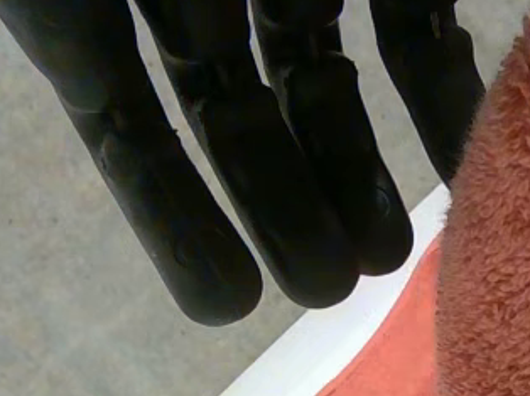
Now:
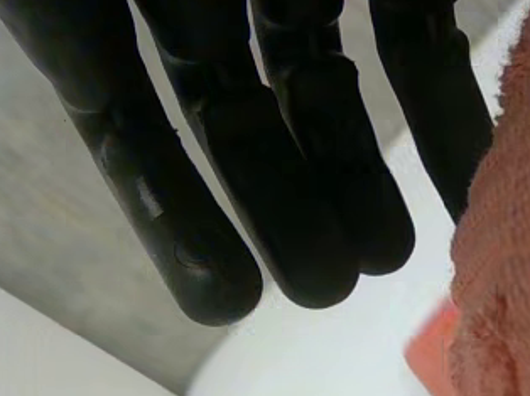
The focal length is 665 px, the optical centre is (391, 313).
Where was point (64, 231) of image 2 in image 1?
out of view
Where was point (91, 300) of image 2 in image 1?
out of view
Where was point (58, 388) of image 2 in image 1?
out of view
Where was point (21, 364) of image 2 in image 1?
out of view
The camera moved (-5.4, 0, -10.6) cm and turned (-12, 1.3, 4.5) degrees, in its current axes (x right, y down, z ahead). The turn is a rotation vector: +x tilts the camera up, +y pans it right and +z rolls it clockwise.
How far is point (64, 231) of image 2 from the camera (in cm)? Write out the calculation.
Match in image 1: out of view, so can't triangulate
Estimated depth: about 67.4 cm
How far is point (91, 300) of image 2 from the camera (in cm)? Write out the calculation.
Match in image 1: out of view, so can't triangulate
Estimated depth: about 70.7 cm
